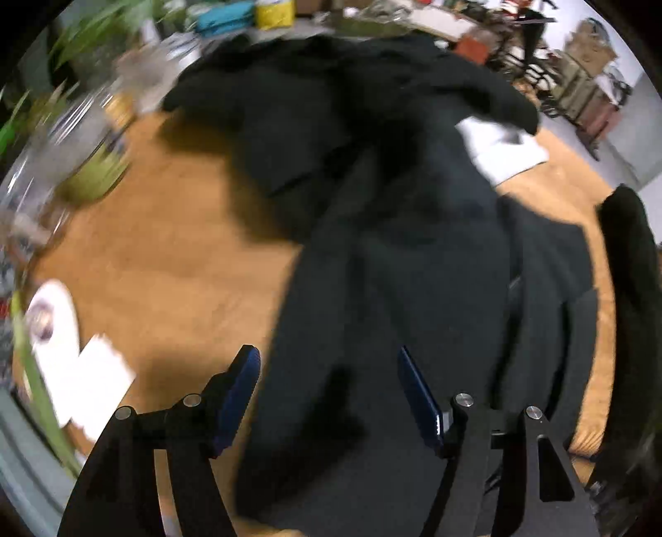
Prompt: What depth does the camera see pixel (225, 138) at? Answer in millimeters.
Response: 227 mm.

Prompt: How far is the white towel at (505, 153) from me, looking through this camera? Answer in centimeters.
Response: 22.7 cm.

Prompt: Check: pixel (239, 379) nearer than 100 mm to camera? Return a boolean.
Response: True

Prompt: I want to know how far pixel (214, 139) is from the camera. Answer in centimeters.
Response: 22.6 cm.

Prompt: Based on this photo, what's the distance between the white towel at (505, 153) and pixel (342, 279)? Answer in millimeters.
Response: 269 mm.

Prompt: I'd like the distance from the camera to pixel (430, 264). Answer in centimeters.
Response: 17.3 cm.

